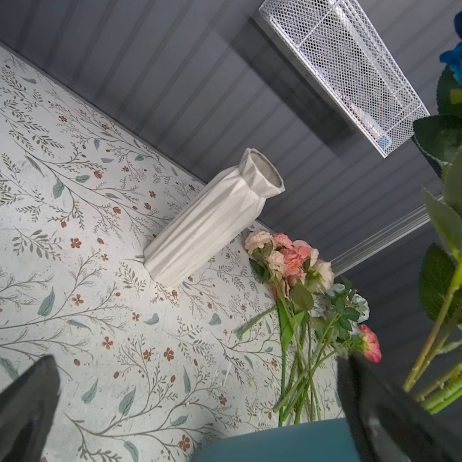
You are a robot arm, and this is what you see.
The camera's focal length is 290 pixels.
**Question:** Looking at the picture, what's the actual width of the white ribbed ceramic vase at (212, 219), in mm? No need to be exact.
**Answer:** Probably around 75 mm.

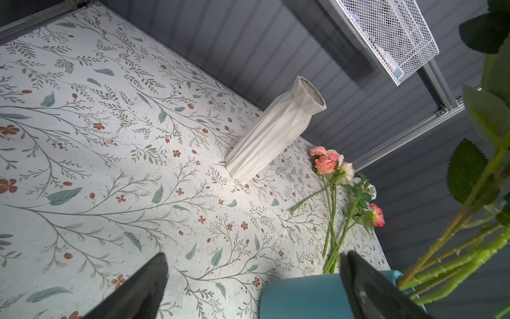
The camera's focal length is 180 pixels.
**Question:** Looking at the picture, what's the actual width of the white vase at (271, 134), in mm? No need to be exact.
**Answer:** Probably around 72 mm.

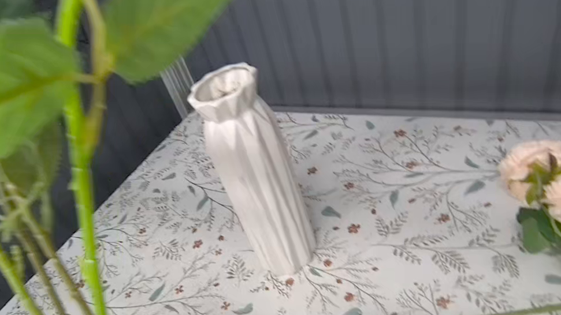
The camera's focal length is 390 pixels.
**Question:** Looking at the picture, what's the actual width of the white ribbed vase at (257, 177), in mm? No need to be exact.
**Answer:** Probably around 78 mm.

